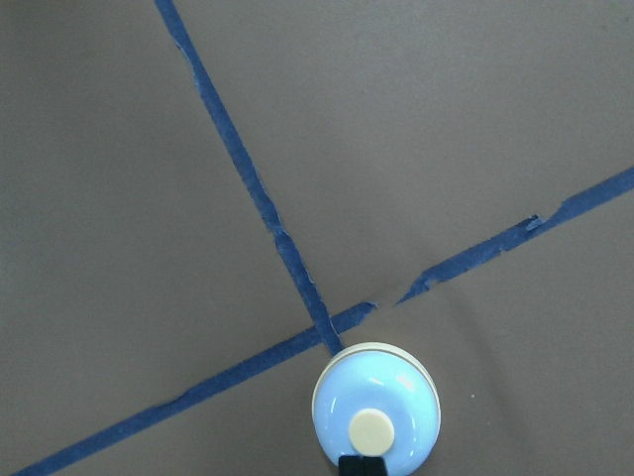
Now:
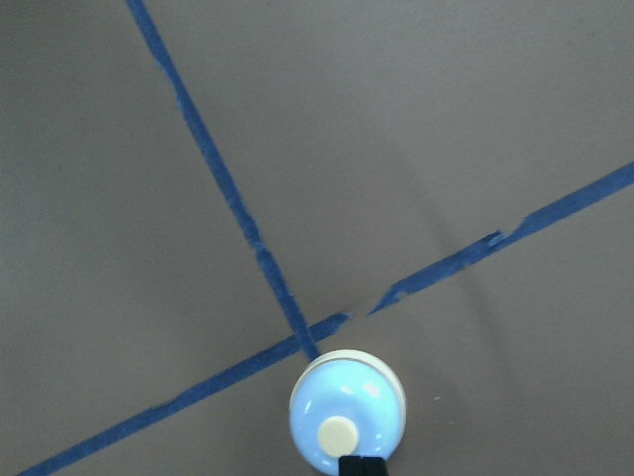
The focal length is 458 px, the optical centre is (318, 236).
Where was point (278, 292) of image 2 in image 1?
[299, 279]
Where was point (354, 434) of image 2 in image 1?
[389, 429]
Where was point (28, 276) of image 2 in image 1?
[22, 262]
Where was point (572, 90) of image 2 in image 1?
[609, 71]
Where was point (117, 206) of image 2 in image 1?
[125, 187]
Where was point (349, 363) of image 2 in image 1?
[379, 354]
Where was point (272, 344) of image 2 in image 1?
[291, 336]
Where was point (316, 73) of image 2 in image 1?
[343, 51]
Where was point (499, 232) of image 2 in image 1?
[537, 217]
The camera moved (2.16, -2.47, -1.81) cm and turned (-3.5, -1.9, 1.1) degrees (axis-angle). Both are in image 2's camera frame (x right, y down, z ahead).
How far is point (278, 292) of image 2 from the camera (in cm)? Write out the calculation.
In image 1: (299, 279)
Lens distortion: small
Corrected for the turn = (299, 279) rotated by (3.5, 1.9, -1.1) degrees = (315, 251)
Disparity in y = 251 - 292 = -41 px
Pixels from centre = 251 - 236 = 15 px
Depth = (focal length · move down - pixels from centre · move ahead) / disparity = (458 · (-2.47) - 15 · (-1.81)) / (-41) = (-1131.26 - (-27.15)) / (-41) = -1104.11 / (-41) = 26.9 cm
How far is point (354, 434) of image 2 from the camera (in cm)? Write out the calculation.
In image 1: (389, 429)
Lens distortion: small
Corrected for the turn = (389, 429) rotated by (3.5, 1.9, -1.1) degrees = (406, 396)
Disparity in x = 406 - 354 = 52 px
Pixels from centre = 406 - 318 = 88 px
Depth = (focal length · move right - pixels from centre · move ahead) / disparity = (458 · 2.16 - 88 · (-1.81)) / 52 = (989.28 - (-159.28)) / 52 = 1148.56 / 52 = 22.1 cm
